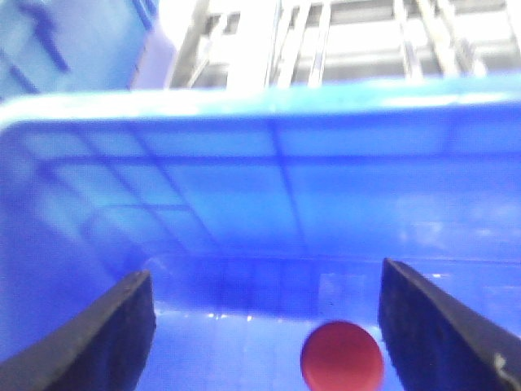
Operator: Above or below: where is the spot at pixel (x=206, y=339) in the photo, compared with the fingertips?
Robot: below
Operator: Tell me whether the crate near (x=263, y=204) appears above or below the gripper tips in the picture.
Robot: above
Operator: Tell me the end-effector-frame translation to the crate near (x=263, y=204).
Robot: left by 0.1 cm / down by 2.0 cm / forward by 11.5 cm
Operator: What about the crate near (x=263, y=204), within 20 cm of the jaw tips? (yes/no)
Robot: yes
